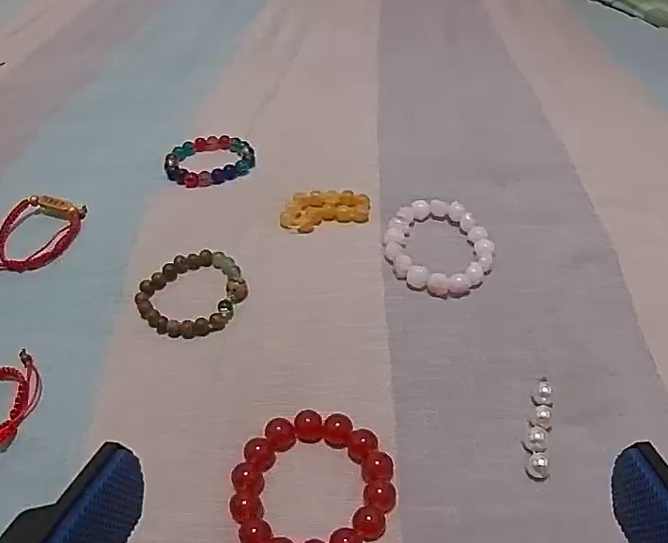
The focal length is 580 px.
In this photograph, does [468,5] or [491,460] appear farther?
[468,5]

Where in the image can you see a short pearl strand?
(539, 430)

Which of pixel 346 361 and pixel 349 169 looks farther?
pixel 349 169

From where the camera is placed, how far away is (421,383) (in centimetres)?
27.5

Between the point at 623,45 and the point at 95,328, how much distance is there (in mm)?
681

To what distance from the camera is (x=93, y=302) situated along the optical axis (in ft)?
1.031

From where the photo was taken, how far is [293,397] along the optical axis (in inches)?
10.69

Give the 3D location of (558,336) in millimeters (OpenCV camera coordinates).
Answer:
(120, 35, 292)

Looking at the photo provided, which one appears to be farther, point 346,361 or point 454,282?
point 454,282

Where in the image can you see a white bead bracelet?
(438, 247)

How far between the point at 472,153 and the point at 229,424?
10.54 inches

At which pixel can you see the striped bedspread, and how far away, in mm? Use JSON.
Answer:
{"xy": [464, 73], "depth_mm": 529}

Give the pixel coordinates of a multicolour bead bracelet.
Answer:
[210,160]

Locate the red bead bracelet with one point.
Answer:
(314,491)

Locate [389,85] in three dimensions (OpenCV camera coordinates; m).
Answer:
(0.049, -0.171, 0.509)

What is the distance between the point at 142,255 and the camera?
33.9 centimetres

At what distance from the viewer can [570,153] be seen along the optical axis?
42.0 cm

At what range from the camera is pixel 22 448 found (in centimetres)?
25.0

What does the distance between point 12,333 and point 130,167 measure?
0.162 metres

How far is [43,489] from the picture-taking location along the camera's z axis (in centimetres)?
23.5

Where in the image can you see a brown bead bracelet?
[194,294]

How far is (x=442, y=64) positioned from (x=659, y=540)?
0.536 m

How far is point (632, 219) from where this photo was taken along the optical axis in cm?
36.2
